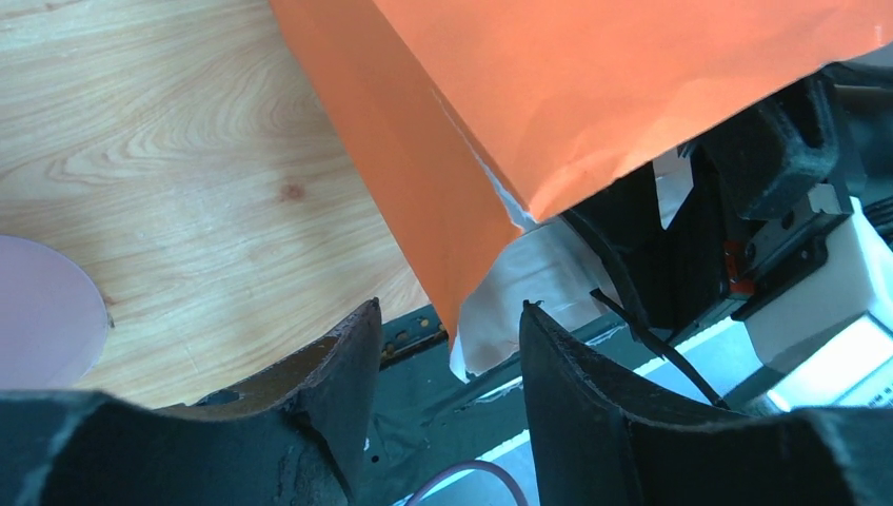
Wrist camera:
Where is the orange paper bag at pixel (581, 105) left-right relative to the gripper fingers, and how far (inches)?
1.1 in to the right or so.

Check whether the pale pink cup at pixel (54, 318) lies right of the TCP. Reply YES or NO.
NO

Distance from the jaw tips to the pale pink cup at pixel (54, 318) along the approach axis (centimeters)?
5.7 cm in the pointing direction.

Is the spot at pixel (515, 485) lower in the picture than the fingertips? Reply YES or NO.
YES.

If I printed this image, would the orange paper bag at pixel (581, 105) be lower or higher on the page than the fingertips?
In the image, the orange paper bag at pixel (581, 105) appears higher than the fingertips.

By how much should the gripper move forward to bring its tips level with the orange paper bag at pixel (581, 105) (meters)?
0.006 m more.

